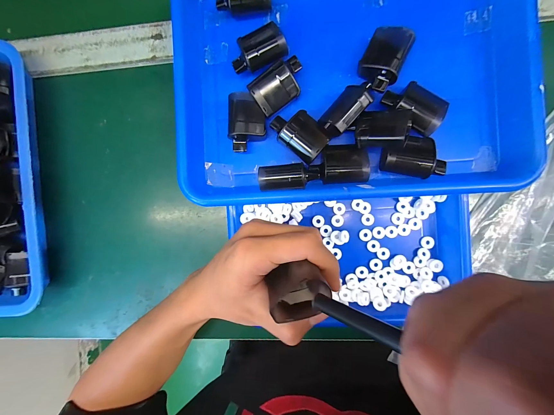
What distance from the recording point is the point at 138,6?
38.9cm

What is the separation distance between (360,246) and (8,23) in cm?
54.4

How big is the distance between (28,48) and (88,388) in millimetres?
422

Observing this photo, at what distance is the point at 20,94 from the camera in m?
0.279

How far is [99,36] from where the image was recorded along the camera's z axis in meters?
0.303

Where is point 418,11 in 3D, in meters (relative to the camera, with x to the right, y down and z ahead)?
(0.141, -0.196, 0.234)

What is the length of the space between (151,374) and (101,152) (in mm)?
265

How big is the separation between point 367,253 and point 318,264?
0.135m

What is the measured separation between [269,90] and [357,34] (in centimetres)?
11.1

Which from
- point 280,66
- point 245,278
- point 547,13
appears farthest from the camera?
point 547,13

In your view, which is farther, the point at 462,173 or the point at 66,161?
the point at 66,161

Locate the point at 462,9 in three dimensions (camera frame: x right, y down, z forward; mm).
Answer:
(183, -194, 231)

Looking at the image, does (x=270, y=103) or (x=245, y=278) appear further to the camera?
(x=270, y=103)

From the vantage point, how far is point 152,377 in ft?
0.788

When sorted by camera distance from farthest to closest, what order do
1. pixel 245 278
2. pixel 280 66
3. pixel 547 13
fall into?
pixel 547 13
pixel 280 66
pixel 245 278

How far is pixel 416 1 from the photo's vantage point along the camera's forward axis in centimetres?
23.4

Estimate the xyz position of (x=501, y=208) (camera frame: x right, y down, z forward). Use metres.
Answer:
(0.239, 0.001, 0.250)

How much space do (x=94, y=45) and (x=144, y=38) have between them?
0.230 ft

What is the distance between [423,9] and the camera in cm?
23.4

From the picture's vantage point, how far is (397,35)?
0.212m

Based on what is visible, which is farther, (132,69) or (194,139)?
(132,69)

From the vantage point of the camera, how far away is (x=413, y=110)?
0.209m

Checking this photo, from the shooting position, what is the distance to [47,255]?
30.6 centimetres
